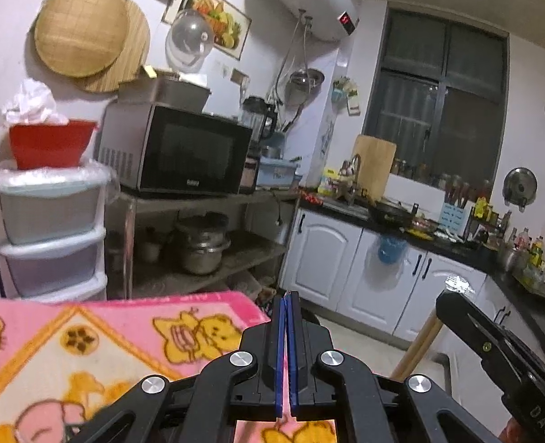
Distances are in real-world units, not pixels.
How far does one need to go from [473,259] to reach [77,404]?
1780 millimetres

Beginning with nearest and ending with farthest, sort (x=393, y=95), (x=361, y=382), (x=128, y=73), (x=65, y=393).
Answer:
1. (x=361, y=382)
2. (x=65, y=393)
3. (x=128, y=73)
4. (x=393, y=95)

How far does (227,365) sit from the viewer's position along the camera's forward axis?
7.1cm

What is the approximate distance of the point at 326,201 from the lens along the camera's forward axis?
1.853 meters

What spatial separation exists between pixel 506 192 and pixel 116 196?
2.312m

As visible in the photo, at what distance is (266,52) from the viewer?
154.6cm

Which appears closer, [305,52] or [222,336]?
[222,336]

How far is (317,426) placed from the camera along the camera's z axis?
0.392 meters

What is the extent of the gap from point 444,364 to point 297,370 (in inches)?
76.05

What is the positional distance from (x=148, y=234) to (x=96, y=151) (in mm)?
422

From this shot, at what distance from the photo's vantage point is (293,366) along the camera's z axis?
0.243 feet

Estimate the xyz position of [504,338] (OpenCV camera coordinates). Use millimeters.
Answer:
(125, 61, 100)

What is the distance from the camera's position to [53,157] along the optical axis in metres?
0.529

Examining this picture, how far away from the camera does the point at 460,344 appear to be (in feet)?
4.169

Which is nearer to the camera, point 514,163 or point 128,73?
point 128,73

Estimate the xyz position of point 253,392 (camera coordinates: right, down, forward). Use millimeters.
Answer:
(-5, 45, 64)

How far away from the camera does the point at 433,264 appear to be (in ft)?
4.561

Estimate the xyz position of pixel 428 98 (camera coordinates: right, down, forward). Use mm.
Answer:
(1278, -1044, 1902)

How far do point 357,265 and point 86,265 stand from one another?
1424 mm

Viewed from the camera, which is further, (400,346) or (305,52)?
(305,52)

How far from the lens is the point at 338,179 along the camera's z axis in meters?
2.034

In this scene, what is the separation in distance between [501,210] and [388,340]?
1.275m

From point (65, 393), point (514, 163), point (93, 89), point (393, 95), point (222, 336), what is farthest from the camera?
point (393, 95)
